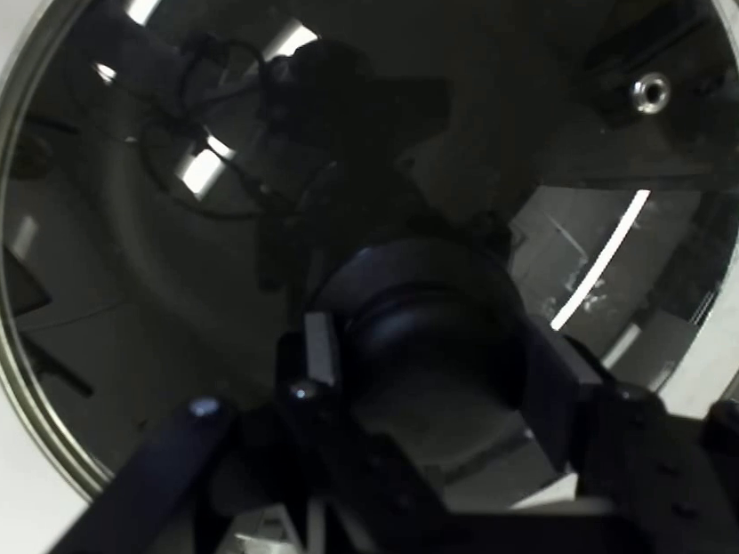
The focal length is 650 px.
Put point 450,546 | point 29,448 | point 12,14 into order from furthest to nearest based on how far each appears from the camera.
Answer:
1. point 29,448
2. point 12,14
3. point 450,546

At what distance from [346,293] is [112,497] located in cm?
8.7

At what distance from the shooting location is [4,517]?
0.36 meters

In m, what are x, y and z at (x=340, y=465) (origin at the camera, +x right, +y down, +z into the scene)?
(-0.004, 0.028, 0.097)

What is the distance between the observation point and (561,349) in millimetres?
151

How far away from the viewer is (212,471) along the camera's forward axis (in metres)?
0.10

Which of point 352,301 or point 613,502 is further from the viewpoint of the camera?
point 352,301

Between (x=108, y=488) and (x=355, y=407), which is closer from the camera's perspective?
(x=108, y=488)

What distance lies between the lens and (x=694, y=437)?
0.415ft

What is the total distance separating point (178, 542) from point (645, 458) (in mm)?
71

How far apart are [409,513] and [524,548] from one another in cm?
1.7

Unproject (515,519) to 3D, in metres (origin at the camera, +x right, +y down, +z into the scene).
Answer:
(0.021, 0.036, 0.098)

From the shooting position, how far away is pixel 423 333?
0.501 feet

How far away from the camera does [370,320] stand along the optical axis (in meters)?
0.16

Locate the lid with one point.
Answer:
[132, 254]

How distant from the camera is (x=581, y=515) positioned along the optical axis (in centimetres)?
10.1

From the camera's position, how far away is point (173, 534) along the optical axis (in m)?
0.09
